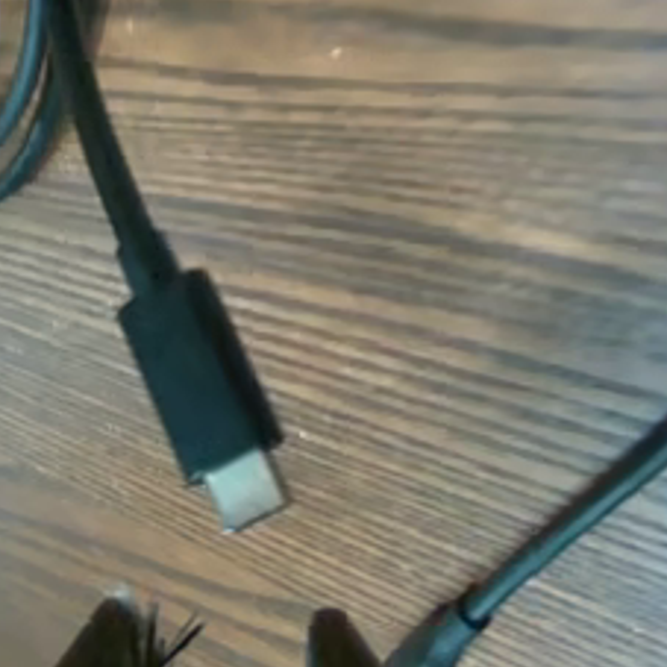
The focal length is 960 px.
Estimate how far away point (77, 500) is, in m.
0.250
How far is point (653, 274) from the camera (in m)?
0.111
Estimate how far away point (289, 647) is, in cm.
20.8
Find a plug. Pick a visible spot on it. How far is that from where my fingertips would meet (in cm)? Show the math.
Where the fingertips would meet: pixel (242, 654), depth ≈ 9.5 cm
Plug: pixel (183, 339), depth ≈ 10.3 cm
Ahead = object depth - fingertip depth = 10.3 - 9.5 = 0.8 cm
Right of the fingertips ≈ -0.6 cm
Down from the fingertips ≈ -3.1 cm
Total distance = √(ahead² + right² + down²) = √(0.8² + (-0.6)² + (-3.1)²) = 3.3 cm
